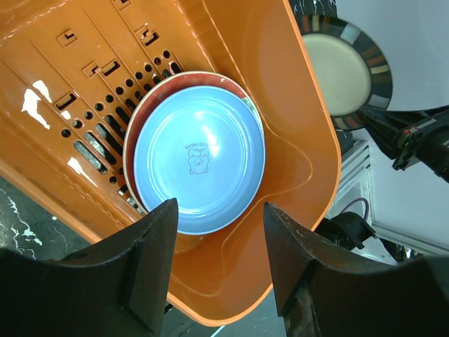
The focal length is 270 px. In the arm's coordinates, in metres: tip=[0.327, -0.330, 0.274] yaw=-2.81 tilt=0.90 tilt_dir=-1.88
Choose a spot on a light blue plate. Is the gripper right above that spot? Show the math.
Light blue plate: pixel (200, 152)
Going straight down, the gripper lands at: (107, 155)
Error right in the picture: about 0.117 m
Error up in the picture: about 0.000 m
Picture right, in the arm's axes = (cos(yaw), sin(yaw)) = (cos(-2.81), sin(-2.81)) = (-0.946, -0.326)
Picture up, in the arm's axes = (-sin(yaw), cos(yaw)) = (0.326, -0.946)
Move = error right * picture right + error up * picture up = 0.117 * (-0.946, -0.326) + 0.000 * (0.326, -0.946) = (-0.111, -0.038) m
New position = tip + move = (0.327, -0.330) + (-0.111, -0.038) = (0.216, -0.368) m
Distance to move = sqrt((-0.111)^2 + (-0.038)^2) = 0.117 m
Lined up (within 0.02 m)? 0.117 >= 0.02, so no
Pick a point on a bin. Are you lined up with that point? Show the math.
Bin: pixel (80, 62)
Going straight down, the gripper lands at: (107, 155)
Error right in the picture: about -0.024 m
Error up in the picture: about 0.106 m
Picture right, in the arm's axes = (cos(yaw), sin(yaw)) = (cos(-2.81), sin(-2.81)) = (-0.946, -0.326)
Picture up, in the arm's axes = (-sin(yaw), cos(yaw)) = (0.326, -0.946)
Move = error right * picture right + error up * picture up = -0.024 * (-0.946, -0.326) + 0.106 * (0.326, -0.946) = (0.057, -0.092) m
New position = tip + move = (0.327, -0.330) + (0.057, -0.092) = (0.384, -0.422) m
Distance to move = sqrt(0.057^2 + (-0.092)^2) = 0.108 m
Lined up (within 0.02 m)? 0.108 >= 0.02, so no
